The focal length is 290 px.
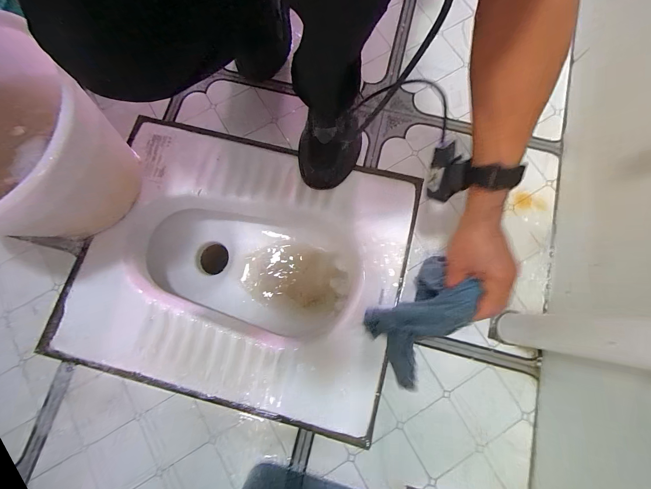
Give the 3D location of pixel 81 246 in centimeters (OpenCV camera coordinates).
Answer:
(-43.4, 0.3, 51.2)

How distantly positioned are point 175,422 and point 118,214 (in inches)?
15.58

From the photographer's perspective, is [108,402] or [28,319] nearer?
[108,402]

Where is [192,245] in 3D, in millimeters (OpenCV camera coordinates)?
(-308, 2, 663)

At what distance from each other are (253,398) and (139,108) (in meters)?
0.572

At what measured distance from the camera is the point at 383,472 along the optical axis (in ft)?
1.417

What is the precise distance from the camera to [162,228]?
59.3 cm

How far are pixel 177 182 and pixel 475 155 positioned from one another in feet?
1.643

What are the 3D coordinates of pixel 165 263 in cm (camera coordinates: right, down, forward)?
(-32.4, 3.8, 58.3)

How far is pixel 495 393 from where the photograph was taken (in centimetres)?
45.7

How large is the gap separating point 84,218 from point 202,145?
0.766 ft

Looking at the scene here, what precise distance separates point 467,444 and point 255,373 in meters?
0.347

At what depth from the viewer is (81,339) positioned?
0.454m

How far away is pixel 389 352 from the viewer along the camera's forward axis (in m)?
0.473

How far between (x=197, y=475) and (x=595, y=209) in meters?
0.735

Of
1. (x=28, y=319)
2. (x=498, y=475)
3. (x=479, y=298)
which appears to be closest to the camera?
(x=479, y=298)

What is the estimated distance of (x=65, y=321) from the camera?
456 millimetres

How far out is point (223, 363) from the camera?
0.472m

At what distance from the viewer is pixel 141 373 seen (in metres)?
0.464

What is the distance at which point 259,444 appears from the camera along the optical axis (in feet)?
1.431

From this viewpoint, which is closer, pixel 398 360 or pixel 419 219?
pixel 398 360

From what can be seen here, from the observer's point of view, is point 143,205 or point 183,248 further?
point 183,248

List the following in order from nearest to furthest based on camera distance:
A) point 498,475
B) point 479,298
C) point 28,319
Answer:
1. point 479,298
2. point 498,475
3. point 28,319
